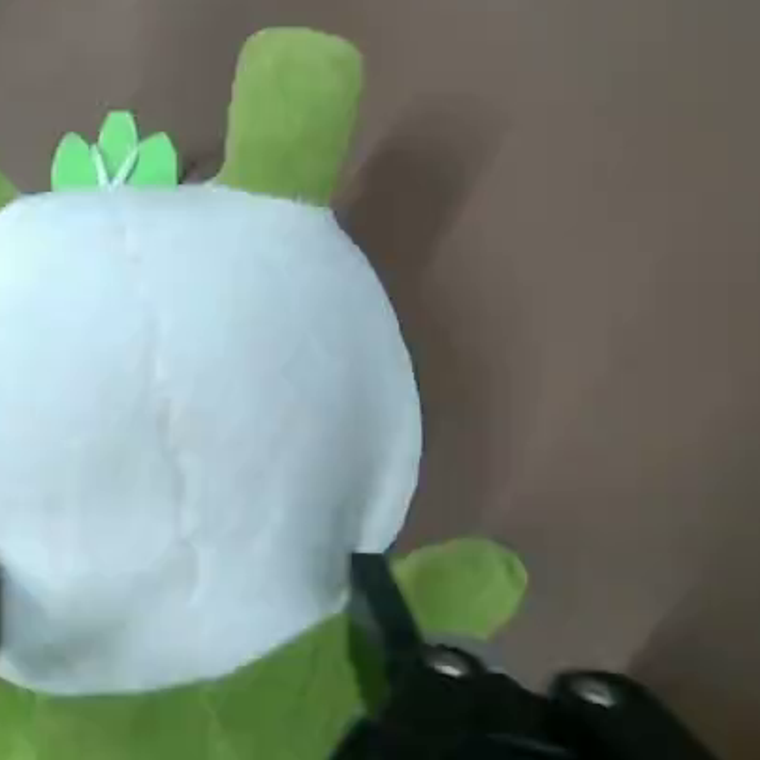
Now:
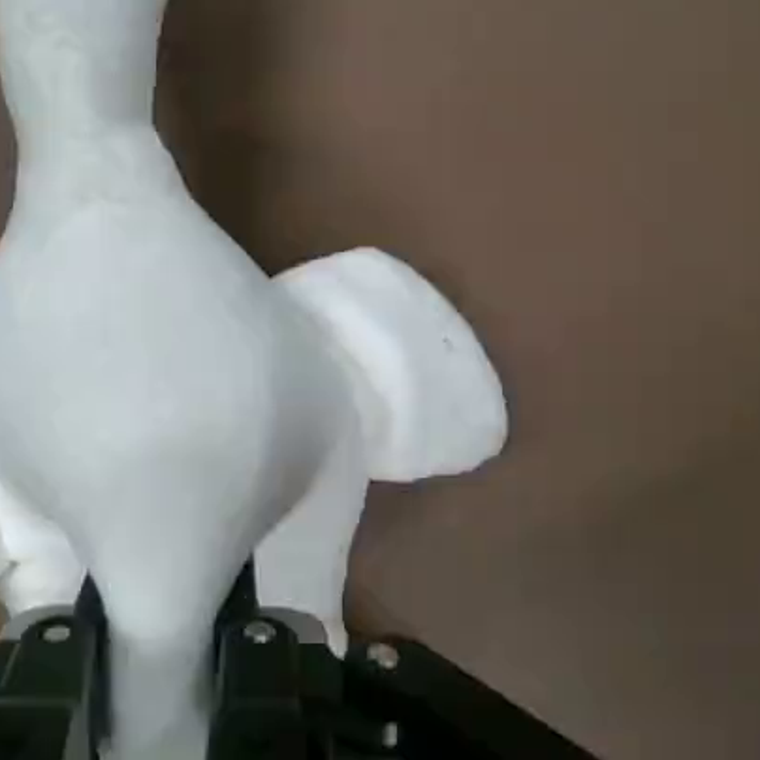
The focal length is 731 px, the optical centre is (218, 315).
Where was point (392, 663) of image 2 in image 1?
on the gripper
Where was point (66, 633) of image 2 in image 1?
on the gripper
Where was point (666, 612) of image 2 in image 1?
out of view
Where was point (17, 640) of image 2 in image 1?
on the gripper
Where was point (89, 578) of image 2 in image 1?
on the gripper
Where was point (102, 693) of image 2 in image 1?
on the gripper
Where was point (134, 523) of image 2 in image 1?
out of view
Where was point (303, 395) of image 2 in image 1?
out of view
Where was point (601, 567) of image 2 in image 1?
out of view
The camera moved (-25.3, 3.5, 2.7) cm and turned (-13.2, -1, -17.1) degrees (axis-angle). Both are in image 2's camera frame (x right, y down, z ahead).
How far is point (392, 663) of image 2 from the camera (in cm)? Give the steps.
Same point in image 1: it moves with the camera, so can't triangulate
Estimated depth ≈ 10.0 cm
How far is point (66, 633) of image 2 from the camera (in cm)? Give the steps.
Same point in image 1: it moves with the camera, so can't triangulate
Estimated depth ≈ 11.1 cm
